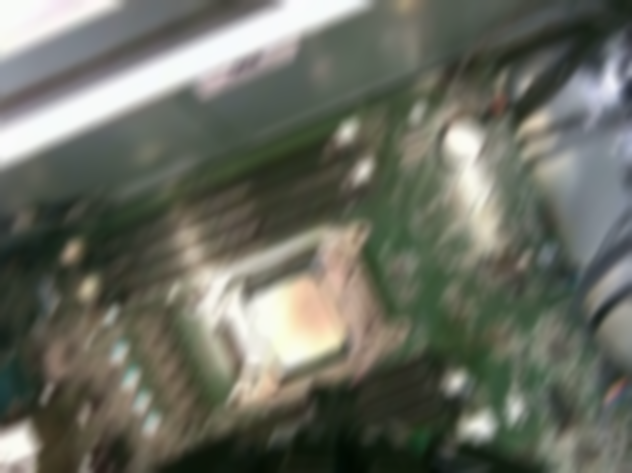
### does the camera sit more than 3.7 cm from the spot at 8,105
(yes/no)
yes

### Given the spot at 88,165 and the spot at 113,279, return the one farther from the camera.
the spot at 113,279

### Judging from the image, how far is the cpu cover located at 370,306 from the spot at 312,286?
3.2 cm

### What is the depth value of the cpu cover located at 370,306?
23.4 cm

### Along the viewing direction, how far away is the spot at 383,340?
23.7 cm

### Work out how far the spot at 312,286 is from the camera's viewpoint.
23.1 cm

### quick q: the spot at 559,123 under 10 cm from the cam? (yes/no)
no

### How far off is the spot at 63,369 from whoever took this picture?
24.0 cm

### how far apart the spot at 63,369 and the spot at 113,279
5.9 cm

